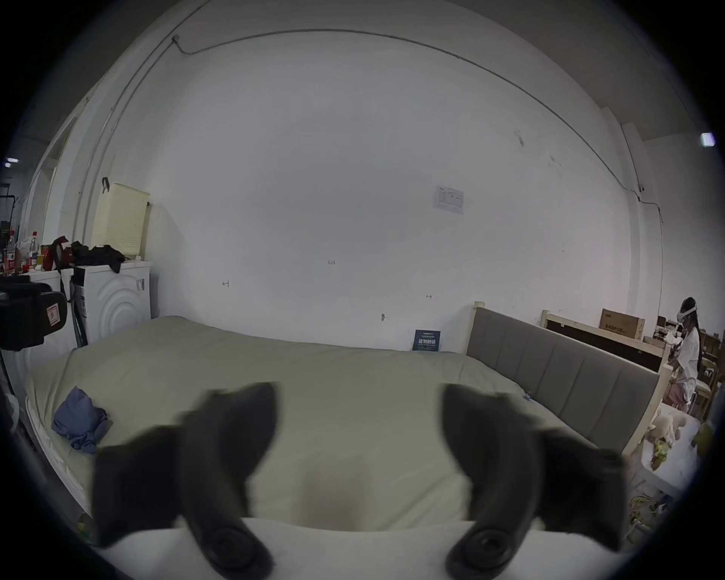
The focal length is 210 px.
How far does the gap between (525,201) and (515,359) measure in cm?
127.3

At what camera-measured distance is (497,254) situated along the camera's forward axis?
1.312 meters

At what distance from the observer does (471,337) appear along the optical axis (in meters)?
1.224

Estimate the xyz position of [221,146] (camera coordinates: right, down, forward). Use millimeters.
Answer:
(-950, -972, 1024)

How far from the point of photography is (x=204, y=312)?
1.127 metres

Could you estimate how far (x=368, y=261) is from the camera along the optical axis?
121.7 cm

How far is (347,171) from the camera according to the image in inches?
45.26

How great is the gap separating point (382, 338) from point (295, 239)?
0.777 metres

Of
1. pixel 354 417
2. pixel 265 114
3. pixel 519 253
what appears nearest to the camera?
pixel 354 417

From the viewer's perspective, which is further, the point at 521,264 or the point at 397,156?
the point at 521,264

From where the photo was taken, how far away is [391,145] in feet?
3.801

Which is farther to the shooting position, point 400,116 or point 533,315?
point 533,315

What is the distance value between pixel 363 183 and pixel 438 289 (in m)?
0.786

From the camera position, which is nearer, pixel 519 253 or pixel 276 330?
pixel 276 330

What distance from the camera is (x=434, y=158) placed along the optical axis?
3.915 feet

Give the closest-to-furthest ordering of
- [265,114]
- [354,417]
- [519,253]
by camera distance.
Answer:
[354,417]
[265,114]
[519,253]

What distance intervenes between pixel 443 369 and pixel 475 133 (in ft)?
5.487

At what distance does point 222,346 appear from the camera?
2.846 feet

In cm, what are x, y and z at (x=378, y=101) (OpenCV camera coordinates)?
(10.7, -131.5, 111.1)

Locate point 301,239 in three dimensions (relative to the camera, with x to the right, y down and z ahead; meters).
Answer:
(-0.346, -0.290, 1.161)

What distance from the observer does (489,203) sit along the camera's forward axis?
1.264m

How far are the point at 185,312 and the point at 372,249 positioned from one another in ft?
4.268

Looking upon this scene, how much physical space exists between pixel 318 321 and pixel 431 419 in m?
0.821
